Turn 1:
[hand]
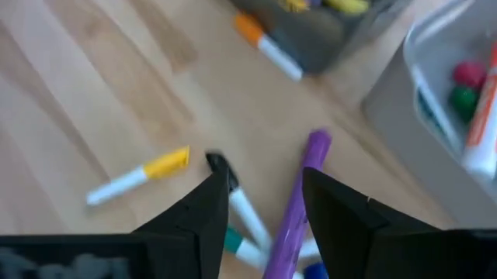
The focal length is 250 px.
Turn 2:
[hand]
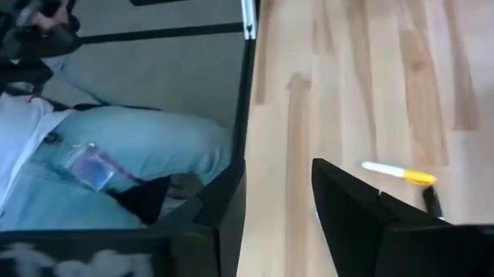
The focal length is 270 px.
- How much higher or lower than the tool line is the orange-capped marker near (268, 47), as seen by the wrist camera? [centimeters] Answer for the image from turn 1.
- 5.3 cm up
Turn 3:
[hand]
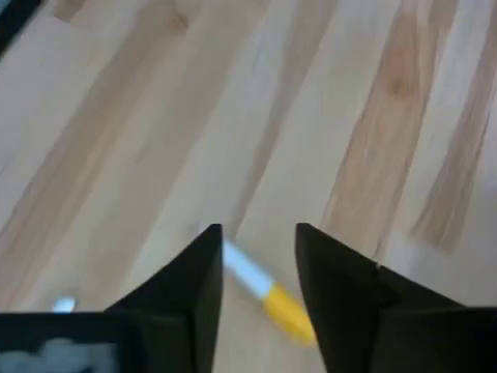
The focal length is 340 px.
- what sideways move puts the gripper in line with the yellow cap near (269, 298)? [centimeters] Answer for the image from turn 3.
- 0.9 cm right
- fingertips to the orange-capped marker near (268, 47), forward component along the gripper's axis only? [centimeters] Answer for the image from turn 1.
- 15.5 cm
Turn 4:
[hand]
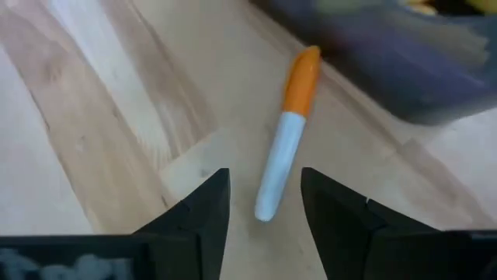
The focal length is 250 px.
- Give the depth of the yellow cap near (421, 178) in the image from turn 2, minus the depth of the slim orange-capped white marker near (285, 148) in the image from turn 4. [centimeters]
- 21.3 cm
